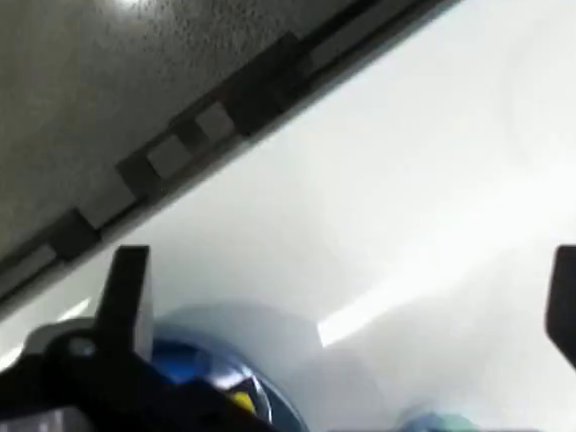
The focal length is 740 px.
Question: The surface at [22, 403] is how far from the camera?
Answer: about 10.9 centimetres

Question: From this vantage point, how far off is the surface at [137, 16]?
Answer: about 126.7 centimetres

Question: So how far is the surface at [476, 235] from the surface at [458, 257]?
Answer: about 1.6 centimetres

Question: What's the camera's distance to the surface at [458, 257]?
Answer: about 42.7 centimetres

